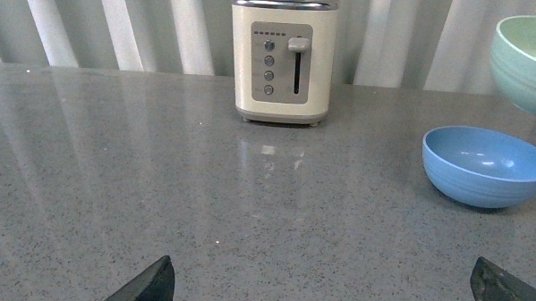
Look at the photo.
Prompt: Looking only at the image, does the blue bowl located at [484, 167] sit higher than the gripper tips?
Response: Yes

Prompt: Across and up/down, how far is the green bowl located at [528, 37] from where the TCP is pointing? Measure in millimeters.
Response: Right by 260 millimeters, then up by 24 millimeters

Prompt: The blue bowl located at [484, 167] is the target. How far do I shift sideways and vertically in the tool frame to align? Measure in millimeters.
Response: Right by 241 millimeters, then down by 124 millimeters

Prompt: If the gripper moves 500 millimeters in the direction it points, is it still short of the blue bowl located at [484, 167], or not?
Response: No

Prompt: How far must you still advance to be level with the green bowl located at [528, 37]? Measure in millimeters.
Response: Approximately 347 millimeters

